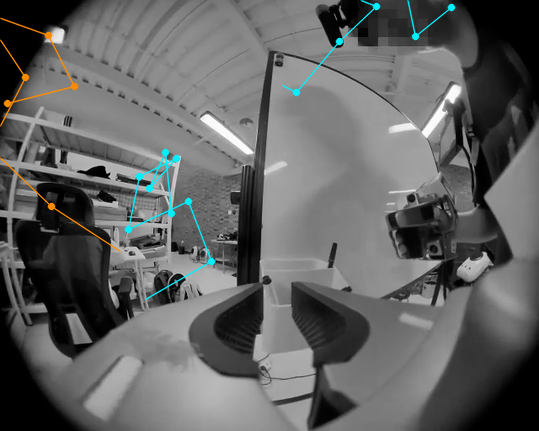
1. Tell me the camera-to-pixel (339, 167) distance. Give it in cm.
25
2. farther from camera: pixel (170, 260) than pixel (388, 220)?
yes
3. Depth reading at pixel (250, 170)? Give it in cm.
21
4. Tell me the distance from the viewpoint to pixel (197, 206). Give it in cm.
363
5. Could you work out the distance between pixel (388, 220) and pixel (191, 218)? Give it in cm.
445
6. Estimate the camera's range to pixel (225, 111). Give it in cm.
160
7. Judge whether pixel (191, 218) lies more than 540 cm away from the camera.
no
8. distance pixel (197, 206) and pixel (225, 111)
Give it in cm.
292
